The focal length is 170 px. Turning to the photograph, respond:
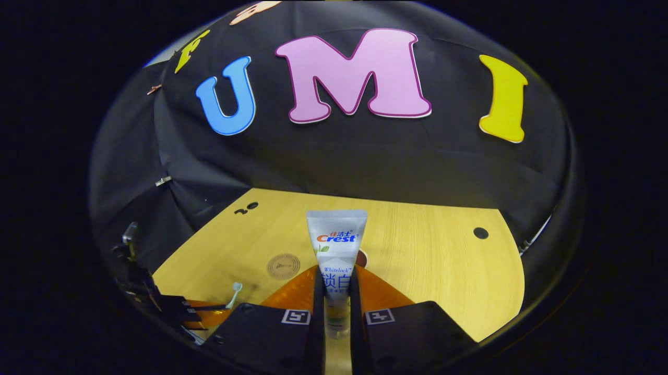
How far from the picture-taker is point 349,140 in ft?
1.403

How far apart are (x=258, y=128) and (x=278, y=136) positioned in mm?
82

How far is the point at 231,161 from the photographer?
63.2 cm

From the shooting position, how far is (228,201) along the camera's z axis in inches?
32.02

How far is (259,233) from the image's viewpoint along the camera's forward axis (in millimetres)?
501

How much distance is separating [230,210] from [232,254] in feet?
1.044

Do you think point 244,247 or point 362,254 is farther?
point 244,247

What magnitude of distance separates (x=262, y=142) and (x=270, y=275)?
0.464 meters

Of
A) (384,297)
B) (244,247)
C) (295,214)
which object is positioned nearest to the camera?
(384,297)

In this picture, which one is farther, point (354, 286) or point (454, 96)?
point (454, 96)

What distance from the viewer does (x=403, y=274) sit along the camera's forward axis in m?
0.306

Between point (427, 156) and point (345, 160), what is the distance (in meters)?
0.235

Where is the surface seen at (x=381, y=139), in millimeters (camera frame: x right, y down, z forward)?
(119, -151, 398)

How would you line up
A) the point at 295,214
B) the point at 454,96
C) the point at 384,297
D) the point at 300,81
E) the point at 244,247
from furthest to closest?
the point at 295,214 → the point at 244,247 → the point at 300,81 → the point at 454,96 → the point at 384,297

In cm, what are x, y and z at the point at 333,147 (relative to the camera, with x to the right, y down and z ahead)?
(-0.3, -14.4, 45.8)

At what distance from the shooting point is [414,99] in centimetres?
29.4

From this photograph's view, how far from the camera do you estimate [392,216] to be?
49.5 centimetres

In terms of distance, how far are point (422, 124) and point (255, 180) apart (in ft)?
2.325

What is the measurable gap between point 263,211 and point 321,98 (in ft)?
1.667

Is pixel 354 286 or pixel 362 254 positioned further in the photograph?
pixel 362 254

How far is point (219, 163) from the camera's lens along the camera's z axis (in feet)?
2.168

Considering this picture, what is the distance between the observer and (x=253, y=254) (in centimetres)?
41.7

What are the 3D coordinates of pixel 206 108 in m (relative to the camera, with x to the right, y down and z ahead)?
(-0.490, -0.365, 0.423)
